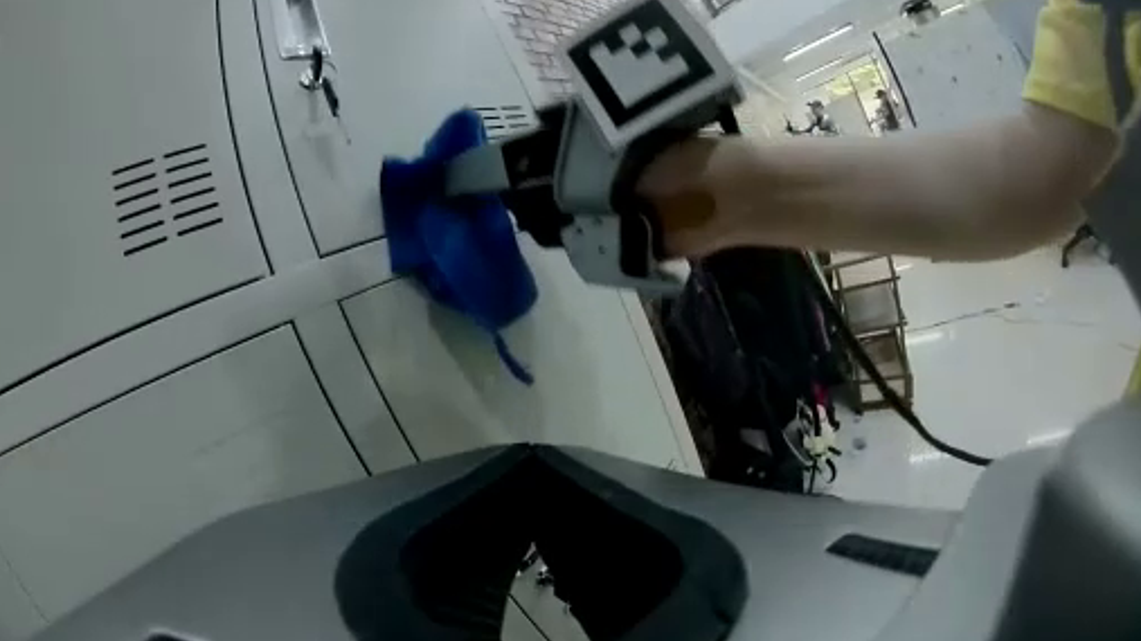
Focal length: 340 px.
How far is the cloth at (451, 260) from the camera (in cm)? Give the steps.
True span ≈ 8.6 cm
Edge pixels: (403, 276), (517, 239)
Apparent span = √((517 - 403)² + (276 - 239)²) = 120 px
Depth = focal length × true span / apparent span = 340 × 8.6 / 120 = 24.4 cm
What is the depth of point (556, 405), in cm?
28.6
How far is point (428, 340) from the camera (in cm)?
23.3
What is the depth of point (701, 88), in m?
0.129
